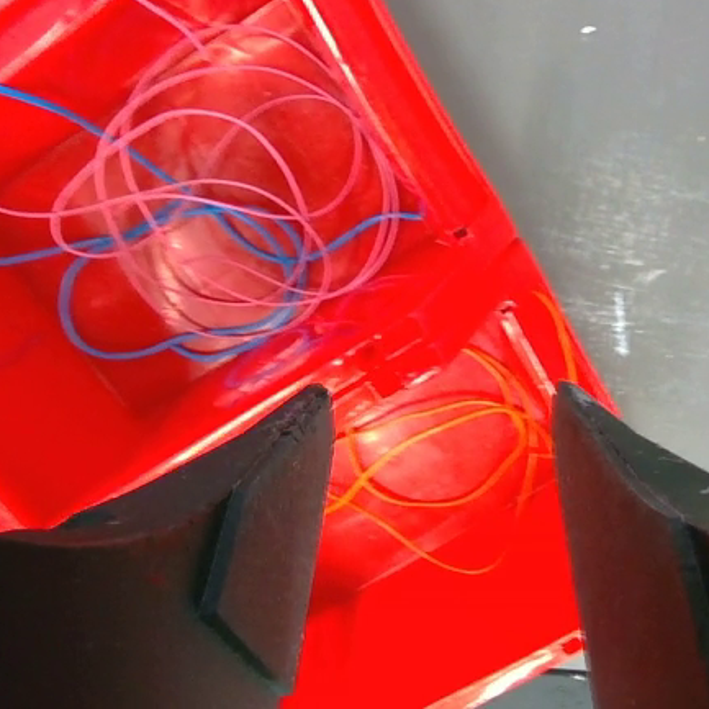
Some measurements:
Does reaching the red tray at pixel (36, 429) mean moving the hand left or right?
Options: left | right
left
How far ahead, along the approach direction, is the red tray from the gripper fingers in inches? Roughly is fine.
1 inch.
